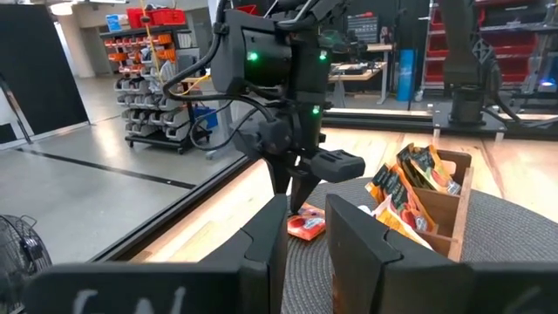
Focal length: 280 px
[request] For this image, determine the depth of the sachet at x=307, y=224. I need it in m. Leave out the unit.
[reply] 0.340
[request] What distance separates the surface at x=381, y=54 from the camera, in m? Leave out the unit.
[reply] 3.806
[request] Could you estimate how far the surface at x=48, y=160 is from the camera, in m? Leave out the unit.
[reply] 3.059
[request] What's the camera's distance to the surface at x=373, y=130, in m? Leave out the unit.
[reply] 0.646
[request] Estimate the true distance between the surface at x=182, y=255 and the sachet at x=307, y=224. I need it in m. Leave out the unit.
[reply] 0.148
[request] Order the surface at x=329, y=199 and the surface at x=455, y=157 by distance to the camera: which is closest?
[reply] surface at x=329, y=199
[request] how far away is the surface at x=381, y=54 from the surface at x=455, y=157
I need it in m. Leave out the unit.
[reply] 3.913
